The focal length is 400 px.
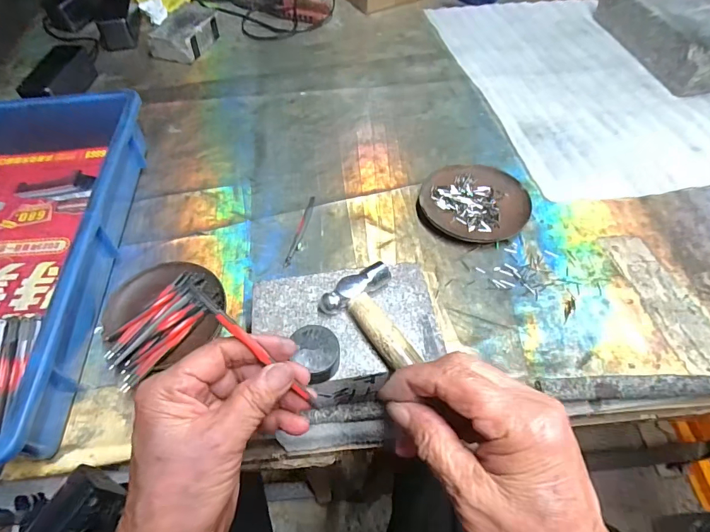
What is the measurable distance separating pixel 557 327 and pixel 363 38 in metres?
0.578

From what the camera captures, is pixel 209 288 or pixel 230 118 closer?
pixel 209 288

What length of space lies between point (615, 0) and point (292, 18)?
0.531 m

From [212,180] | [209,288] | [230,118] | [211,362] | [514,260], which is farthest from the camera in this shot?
[230,118]

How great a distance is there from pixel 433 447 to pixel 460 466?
1.4cm

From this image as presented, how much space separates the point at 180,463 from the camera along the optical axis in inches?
7.09

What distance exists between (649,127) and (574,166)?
130 millimetres

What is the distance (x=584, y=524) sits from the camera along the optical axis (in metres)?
0.169

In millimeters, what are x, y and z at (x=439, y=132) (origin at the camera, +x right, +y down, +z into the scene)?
(111, -180, 563)

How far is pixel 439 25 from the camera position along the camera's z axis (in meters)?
0.724

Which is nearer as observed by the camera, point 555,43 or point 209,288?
point 209,288

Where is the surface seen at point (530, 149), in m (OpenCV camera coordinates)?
(0.218, -0.148, 0.541)

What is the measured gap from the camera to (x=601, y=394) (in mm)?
351

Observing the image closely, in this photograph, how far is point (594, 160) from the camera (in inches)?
20.81

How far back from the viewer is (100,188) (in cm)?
37.8

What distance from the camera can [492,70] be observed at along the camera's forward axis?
2.110ft

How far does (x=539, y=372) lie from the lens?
36.9 centimetres

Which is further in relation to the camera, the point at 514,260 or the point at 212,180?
the point at 212,180

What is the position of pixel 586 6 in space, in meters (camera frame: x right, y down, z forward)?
(0.402, -0.458, 0.765)

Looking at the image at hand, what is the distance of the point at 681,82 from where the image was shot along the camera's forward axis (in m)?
0.605

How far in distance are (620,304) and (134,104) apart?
1.862 feet

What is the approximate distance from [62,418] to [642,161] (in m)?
0.670

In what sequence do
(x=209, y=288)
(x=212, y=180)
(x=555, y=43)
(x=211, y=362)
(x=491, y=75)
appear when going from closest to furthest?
(x=211, y=362) < (x=209, y=288) < (x=212, y=180) < (x=491, y=75) < (x=555, y=43)
